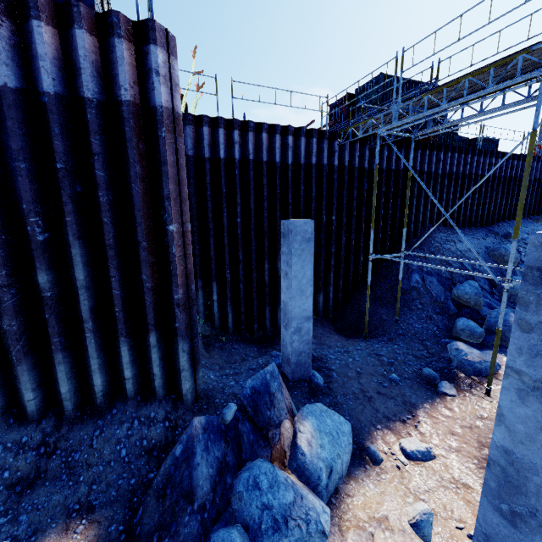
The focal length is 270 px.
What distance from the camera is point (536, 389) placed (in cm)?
238

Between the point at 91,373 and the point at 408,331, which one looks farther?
the point at 408,331

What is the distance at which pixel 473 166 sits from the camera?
13.8 metres

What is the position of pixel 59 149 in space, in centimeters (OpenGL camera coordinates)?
(-322, 185, -413)

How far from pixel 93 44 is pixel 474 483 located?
9.45m

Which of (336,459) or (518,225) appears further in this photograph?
(518,225)

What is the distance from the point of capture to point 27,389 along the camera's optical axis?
14.9 feet

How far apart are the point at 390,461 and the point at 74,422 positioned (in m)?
5.87

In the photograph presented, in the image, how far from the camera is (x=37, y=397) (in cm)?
468

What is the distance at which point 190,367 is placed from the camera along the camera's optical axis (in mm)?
5703

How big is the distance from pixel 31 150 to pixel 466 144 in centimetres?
2744

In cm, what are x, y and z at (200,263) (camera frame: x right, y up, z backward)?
(-242, 25, -927)

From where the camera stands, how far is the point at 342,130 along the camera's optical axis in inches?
397

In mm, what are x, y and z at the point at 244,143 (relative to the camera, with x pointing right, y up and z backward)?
(-905, 4325, -9195)

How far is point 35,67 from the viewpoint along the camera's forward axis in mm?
3904

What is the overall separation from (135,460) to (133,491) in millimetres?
480

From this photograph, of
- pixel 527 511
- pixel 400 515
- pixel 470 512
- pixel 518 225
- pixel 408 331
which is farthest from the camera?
pixel 408 331

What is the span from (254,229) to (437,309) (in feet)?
25.8

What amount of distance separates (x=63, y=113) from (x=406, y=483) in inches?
324

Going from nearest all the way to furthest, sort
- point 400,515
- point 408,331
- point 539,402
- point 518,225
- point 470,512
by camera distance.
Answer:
point 539,402, point 400,515, point 470,512, point 518,225, point 408,331

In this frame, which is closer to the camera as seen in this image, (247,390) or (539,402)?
(539,402)

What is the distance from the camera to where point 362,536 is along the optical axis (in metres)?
3.70

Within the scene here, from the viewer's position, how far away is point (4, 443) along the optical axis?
14.3 feet
